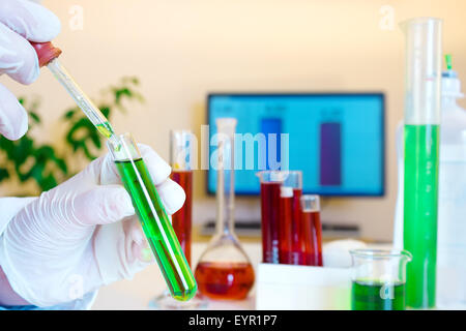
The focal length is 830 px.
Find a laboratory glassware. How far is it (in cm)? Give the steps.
Pixel: (421, 156)
Opposite edges: (419, 307), (424, 18)
Apparent size = √((424 − 419)² + (307 − 18)²) = 289 px
Physical size ≈ 28.4 cm
Depth = focal length × physical size / apparent size = 830 × 28.4 / 289 = 81.6 cm
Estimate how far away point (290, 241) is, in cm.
84.8
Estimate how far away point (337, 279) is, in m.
0.80
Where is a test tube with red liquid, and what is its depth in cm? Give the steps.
Pixel: (185, 183)
Opposite edges: (180, 130), (190, 265)
Apparent size = √((190 − 180)² + (265 − 130)²) = 135 px
Physical size ≈ 13.5 cm
Depth = focal length × physical size / apparent size = 830 × 13.5 / 135 = 83.0 cm
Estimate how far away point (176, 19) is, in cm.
78.7
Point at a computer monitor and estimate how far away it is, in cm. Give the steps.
Pixel: (311, 139)
Opposite edges: (207, 120), (383, 151)
Apparent size = √((383 − 207)² + (151 − 120)²) = 179 px
Physical size ≈ 54.9 cm
Depth = focal length × physical size / apparent size = 830 × 54.9 / 179 = 254.6 cm
